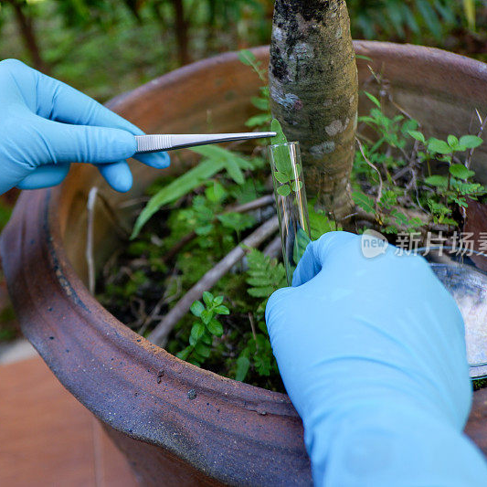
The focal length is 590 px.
**Which is nearer to us in this shot, the plant stem at 210,280 or the glass test tube at 290,202?**
the glass test tube

**Could you figure out which of the surface at 318,84 and the surface at 365,401 is farther away?**
the surface at 318,84

**Which of the two, the metal tweezers at 190,141 or the green leaf at 178,189, is further from the camera?**
the green leaf

**what's the gap in depth from the surface at 335,164 to the surface at 241,87**
99 millimetres

**What's the 3D distance the green leaf at 178,189 to the plant stem at 210,280?**
65 millimetres

**distance the glass test tube at 290,202 and the metal tweezers at 190,141**
65 millimetres

